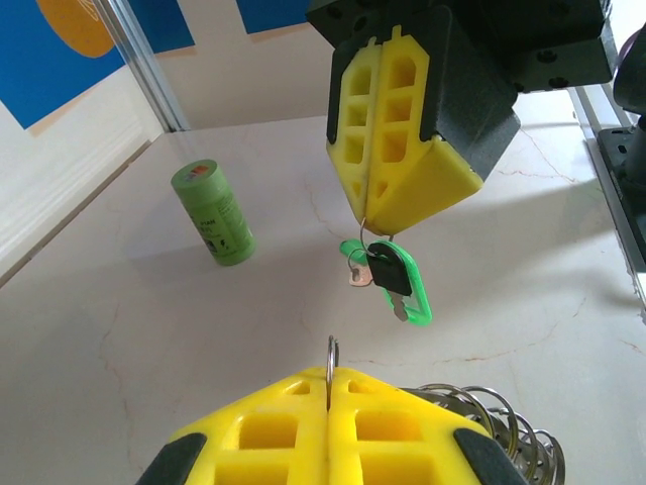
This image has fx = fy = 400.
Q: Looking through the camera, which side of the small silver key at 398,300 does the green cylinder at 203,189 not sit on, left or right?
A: right
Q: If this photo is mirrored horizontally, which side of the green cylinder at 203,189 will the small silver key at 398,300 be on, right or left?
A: left
